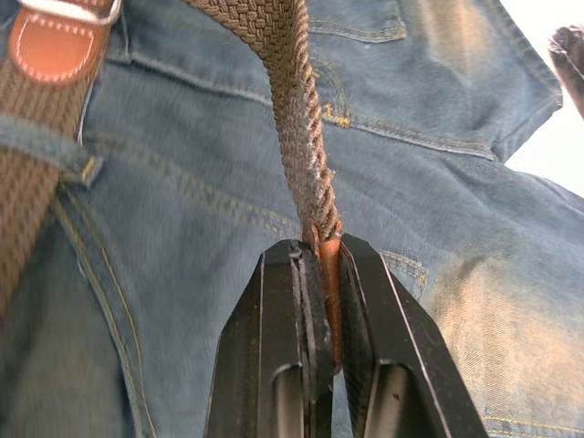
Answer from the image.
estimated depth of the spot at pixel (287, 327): 6.1cm
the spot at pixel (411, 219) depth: 26.6cm
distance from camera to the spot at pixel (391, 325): 6.3cm
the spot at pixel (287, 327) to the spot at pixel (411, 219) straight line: 22.4cm
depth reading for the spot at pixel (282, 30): 11.8cm
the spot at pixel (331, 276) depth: 8.0cm
